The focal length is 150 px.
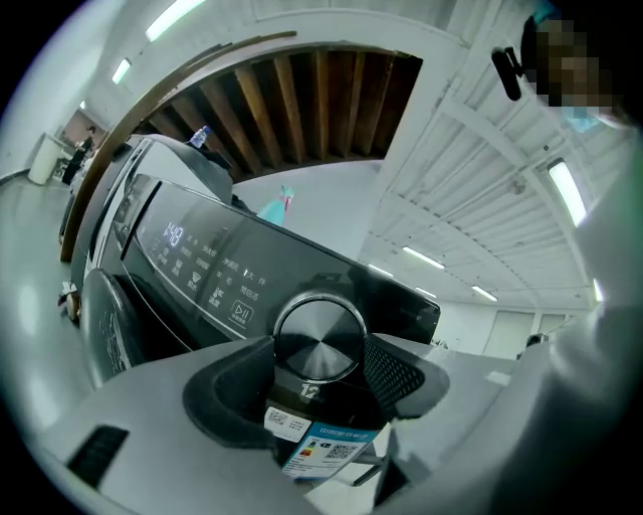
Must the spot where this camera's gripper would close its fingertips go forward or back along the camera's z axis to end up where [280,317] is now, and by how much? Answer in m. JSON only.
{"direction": "back", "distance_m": 0.018}

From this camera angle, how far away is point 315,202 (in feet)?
5.492

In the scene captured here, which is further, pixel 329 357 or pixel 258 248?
pixel 258 248

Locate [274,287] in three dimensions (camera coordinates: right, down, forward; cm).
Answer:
(-3.5, 2.2, 11.2)

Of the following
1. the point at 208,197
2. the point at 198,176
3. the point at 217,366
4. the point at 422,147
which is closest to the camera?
the point at 217,366

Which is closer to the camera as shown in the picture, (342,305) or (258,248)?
(342,305)

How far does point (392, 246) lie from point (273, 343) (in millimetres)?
4582

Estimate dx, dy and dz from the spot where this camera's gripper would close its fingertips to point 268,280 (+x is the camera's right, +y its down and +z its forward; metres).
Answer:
(-0.048, -0.037, 0.003)

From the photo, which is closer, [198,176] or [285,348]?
[285,348]

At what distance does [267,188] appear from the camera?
5.517 ft

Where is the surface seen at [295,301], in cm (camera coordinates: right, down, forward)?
(-1.6, 2.7, 9.4)

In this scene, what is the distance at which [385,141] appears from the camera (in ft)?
4.787

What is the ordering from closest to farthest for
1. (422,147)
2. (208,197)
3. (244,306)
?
(244,306)
(208,197)
(422,147)

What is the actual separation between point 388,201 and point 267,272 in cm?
270.4

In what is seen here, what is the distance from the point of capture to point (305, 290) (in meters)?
0.118

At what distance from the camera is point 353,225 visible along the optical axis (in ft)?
5.541

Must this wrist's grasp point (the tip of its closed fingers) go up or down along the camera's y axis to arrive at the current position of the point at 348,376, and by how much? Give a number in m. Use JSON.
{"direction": "down", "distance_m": 0.052}

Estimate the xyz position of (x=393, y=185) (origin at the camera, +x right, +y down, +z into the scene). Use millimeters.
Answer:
(1163, -1164, 2152)

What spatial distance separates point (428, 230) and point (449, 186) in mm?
1244

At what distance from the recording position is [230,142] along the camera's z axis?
1.230m

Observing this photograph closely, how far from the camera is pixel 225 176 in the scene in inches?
25.02

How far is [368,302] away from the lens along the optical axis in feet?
0.375

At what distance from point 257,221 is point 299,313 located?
0.085 meters

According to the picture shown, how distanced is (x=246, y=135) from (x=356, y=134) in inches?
46.30

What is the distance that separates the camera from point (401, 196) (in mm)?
2301

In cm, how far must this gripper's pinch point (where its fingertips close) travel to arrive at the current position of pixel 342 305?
2.9

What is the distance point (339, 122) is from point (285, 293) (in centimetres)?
177.1
